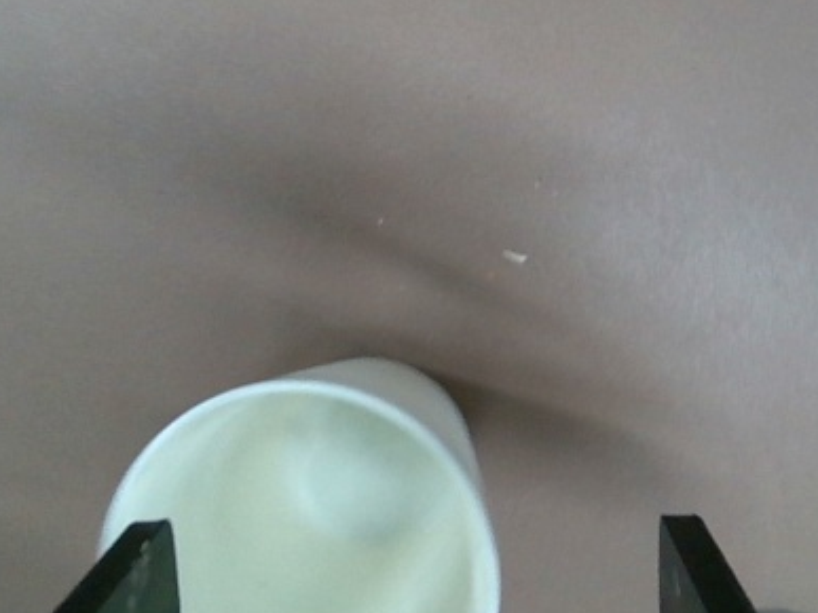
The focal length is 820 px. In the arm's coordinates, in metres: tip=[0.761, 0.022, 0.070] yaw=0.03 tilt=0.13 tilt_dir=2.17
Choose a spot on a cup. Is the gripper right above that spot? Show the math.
Cup: pixel (320, 491)
Going straight down, the gripper lands at: (449, 439)
Gap right in the picture ≈ -0.036 m
Gap up in the picture ≈ -0.014 m
Picture right, in the arm's axes = (cos(yaw), sin(yaw)) = (cos(0.03), sin(0.03)) = (1.000, 0.030)
Picture up, in the arm's axes = (-sin(yaw), cos(yaw)) = (-0.030, 1.000)
Move = gap right · picture right + gap up · picture up = -0.036 · (1.000, 0.030) + (-0.014) · (-0.030, 1.000) = (-0.036, -0.015) m
New position = tip + move = (0.761, 0.022) + (-0.036, -0.015) = (0.725, 0.007) m
Distance to move = √((-0.036)² + (-0.015)²) = 0.039 m
Lined up (within 0.02 m)? 0.039 ≥ 0.02, so no
